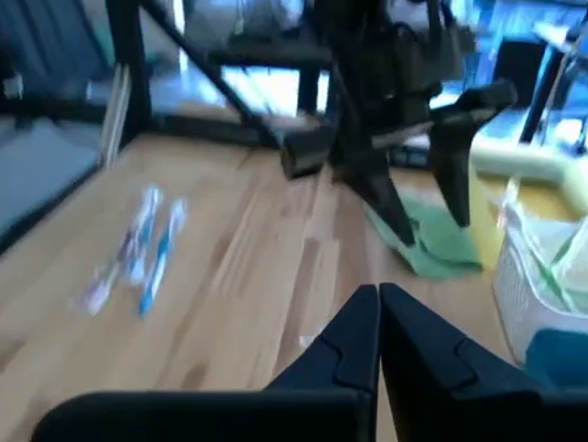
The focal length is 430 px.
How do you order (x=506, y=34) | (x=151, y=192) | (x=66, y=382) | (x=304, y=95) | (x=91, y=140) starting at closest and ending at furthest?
(x=66, y=382) → (x=151, y=192) → (x=91, y=140) → (x=304, y=95) → (x=506, y=34)

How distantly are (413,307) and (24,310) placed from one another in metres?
0.45

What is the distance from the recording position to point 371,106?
295 mm

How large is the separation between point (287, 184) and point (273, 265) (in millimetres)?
184

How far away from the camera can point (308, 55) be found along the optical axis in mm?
1034

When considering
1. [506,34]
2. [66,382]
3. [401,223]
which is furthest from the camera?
[506,34]

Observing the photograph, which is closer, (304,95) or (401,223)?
(401,223)

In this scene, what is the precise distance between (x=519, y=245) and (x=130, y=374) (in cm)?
38.7

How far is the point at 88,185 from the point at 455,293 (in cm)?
50.7

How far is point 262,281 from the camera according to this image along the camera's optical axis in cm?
47.7

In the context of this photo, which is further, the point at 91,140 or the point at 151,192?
the point at 91,140

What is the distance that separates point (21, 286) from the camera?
1.502 ft

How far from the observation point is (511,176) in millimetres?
678

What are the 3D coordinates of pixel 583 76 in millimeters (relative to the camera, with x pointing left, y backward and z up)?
(-2133, -2888, 1066)

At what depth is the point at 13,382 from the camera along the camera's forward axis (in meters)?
0.37

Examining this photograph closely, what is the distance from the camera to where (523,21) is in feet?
10.25

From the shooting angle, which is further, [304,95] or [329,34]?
[304,95]

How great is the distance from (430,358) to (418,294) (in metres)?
0.42

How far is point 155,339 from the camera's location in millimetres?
408

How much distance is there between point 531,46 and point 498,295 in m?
3.12

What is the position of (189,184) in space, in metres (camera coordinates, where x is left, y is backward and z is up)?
(0.149, -0.634, 0.053)

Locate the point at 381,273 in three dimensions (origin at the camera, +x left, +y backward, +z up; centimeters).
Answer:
(-10.5, -49.3, -6.2)

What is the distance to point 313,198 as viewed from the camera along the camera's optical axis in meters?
0.62
